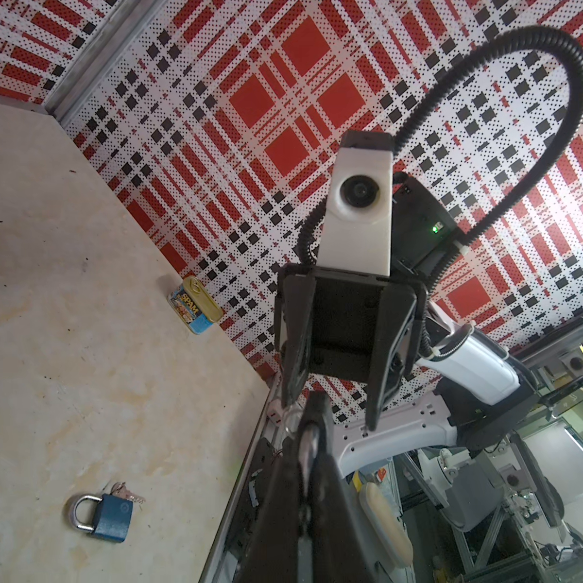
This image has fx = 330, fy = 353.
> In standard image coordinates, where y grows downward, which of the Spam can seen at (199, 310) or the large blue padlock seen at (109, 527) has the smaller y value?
the Spam can
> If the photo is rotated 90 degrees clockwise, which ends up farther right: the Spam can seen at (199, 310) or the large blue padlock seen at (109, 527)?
the Spam can
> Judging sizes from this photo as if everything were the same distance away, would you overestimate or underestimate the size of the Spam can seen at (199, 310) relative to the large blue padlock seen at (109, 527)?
underestimate
